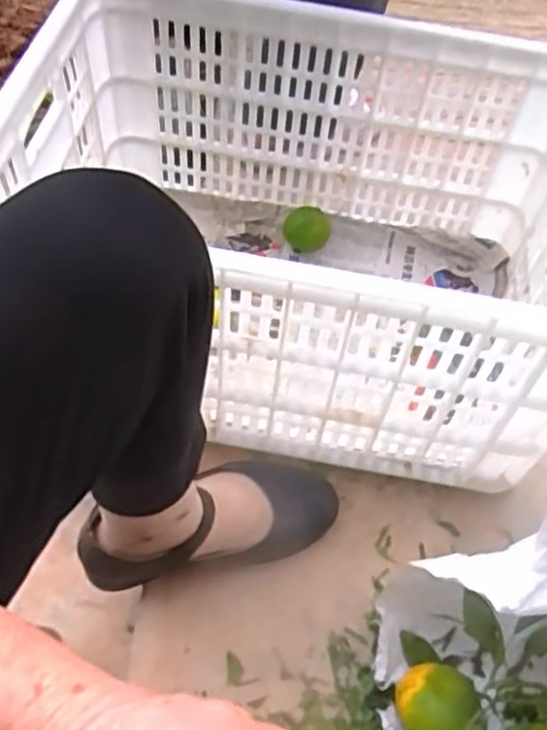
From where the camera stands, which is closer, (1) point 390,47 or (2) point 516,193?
(1) point 390,47

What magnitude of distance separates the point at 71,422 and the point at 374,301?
0.253 m

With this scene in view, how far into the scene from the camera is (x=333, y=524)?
29.20 inches

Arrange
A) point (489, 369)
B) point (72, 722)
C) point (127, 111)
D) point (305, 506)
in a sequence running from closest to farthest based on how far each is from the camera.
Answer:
point (72, 722), point (489, 369), point (305, 506), point (127, 111)

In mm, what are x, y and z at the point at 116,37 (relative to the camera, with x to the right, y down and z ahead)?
(-169, -353, 749)

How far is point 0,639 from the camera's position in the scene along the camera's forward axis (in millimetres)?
286

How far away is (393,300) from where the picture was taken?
1.726ft

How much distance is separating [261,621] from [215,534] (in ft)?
0.359

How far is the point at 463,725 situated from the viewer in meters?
0.613

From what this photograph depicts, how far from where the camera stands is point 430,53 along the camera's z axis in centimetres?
70.9

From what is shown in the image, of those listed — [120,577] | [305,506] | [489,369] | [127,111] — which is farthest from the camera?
[127,111]

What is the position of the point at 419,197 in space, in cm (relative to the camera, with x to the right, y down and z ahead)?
(18.2, -20.9, 87.9)

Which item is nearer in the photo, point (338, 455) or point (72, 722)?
point (72, 722)

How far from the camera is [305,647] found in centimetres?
68.7

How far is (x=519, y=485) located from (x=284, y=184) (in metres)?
0.445

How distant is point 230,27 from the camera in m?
0.714

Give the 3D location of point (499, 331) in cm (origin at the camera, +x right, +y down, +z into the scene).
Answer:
(16.8, -2.6, 53.1)

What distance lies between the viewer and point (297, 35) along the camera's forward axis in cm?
71.1

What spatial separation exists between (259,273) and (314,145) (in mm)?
370

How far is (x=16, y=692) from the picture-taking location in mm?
277

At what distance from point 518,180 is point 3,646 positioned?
0.739m

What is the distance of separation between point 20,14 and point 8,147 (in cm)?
83.2
